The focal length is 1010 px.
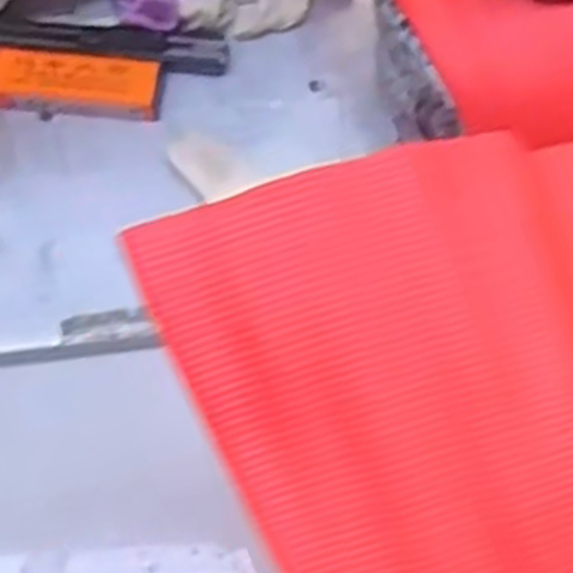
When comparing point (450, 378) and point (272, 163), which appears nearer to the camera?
point (450, 378)

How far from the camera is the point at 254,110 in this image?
41.2 centimetres

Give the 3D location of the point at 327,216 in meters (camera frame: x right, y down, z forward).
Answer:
(0.008, -0.013, 0.192)

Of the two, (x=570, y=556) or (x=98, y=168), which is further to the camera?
(x=98, y=168)

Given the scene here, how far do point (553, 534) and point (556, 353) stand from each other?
0.035 meters

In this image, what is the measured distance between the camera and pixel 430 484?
0.611ft

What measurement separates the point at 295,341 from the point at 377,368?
0.053ft

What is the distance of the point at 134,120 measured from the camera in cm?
40.9

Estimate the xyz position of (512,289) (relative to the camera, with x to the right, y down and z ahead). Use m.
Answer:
(0.045, 0.001, 0.198)

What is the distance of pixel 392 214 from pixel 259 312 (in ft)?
0.106

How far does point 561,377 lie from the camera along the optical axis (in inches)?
7.75

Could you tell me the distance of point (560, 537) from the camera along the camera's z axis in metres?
0.186

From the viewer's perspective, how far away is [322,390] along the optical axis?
188 mm

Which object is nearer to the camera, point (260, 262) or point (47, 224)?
point (260, 262)

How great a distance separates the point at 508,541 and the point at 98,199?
0.835 ft

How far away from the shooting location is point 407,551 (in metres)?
0.185

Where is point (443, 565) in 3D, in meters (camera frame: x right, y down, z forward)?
(0.029, 0.052, 0.185)

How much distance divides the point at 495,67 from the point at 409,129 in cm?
5.9

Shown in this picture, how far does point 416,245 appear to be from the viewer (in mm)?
193

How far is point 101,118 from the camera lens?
0.410m

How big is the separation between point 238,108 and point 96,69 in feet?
0.191
